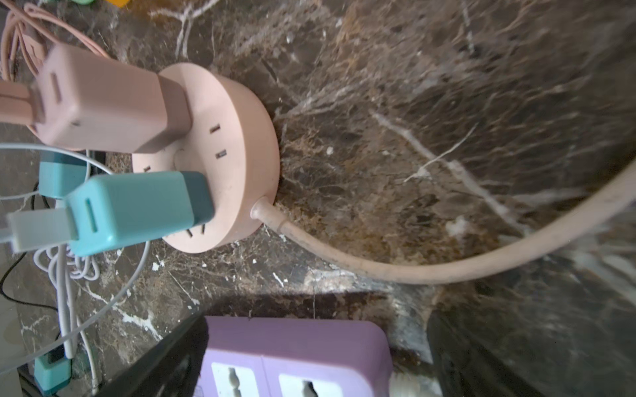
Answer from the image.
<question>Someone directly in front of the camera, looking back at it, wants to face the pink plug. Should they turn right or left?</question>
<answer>Right</answer>
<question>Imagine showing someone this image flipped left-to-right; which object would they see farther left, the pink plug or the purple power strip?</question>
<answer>The purple power strip</answer>
